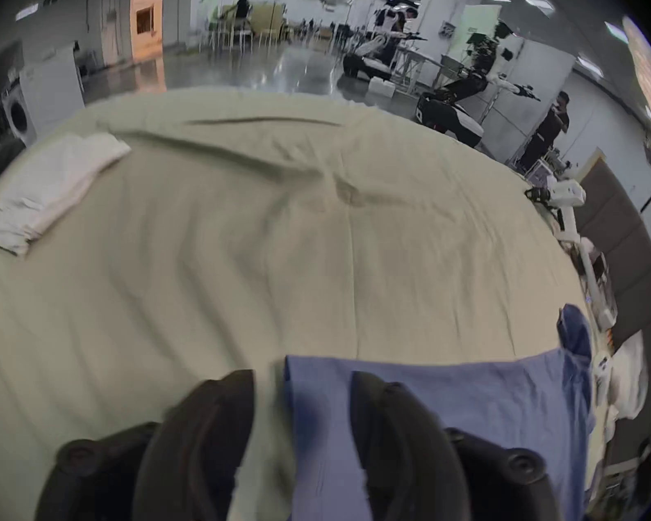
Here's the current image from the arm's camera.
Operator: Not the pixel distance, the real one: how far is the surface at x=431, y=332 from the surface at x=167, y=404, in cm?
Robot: 21.6cm
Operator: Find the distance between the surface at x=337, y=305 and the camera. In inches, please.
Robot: 7.1in
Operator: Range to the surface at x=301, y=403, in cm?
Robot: 12.8cm
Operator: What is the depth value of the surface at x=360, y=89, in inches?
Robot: 91.8in
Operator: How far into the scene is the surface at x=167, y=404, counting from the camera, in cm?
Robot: 10.6cm
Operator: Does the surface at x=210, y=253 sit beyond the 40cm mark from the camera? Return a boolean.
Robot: false
